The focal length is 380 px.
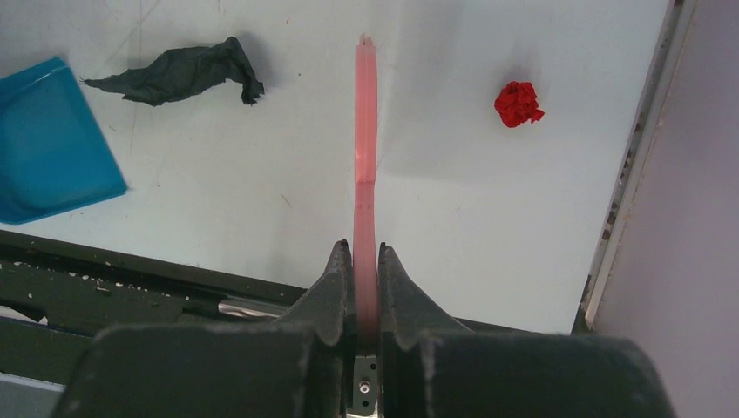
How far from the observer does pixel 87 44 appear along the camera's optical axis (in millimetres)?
322

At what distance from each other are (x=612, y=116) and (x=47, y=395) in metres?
0.597

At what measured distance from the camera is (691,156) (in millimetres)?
310

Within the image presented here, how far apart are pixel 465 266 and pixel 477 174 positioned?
0.084 metres

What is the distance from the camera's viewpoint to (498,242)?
1.108ft

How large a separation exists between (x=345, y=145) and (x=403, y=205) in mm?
73

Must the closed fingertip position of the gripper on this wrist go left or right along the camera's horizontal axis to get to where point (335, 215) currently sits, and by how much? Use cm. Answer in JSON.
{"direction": "left", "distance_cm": 3.2}

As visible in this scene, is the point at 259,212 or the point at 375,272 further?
the point at 259,212

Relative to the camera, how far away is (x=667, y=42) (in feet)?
1.041

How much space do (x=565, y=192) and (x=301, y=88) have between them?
0.809ft

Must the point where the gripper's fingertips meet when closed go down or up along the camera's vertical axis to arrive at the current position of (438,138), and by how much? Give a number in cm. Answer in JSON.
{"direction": "up", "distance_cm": 7.8}

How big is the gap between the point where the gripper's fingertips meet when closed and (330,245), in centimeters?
19.9

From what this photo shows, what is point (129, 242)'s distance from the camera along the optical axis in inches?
13.82

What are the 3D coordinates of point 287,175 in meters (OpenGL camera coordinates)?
(-0.076, 0.030, -0.335)

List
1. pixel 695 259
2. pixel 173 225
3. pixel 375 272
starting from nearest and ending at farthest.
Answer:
1. pixel 375 272
2. pixel 695 259
3. pixel 173 225

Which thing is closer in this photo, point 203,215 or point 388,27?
point 388,27

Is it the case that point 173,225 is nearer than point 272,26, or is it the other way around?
point 272,26

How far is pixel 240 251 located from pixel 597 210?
0.324 metres

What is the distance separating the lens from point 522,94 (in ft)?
0.950

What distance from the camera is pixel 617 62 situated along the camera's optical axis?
30.8cm

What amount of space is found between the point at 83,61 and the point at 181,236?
6.82 inches

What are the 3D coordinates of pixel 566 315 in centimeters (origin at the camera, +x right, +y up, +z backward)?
(18.0, -9.9, -34.7)

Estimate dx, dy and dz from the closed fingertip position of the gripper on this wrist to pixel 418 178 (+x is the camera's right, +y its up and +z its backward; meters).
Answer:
(0.042, 0.044, -0.181)

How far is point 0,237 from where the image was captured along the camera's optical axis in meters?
0.359

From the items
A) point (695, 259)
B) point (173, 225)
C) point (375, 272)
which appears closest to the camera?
point (375, 272)

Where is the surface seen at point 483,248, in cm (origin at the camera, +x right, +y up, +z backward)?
(10.0, -3.6, -33.9)

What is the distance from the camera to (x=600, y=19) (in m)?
0.303
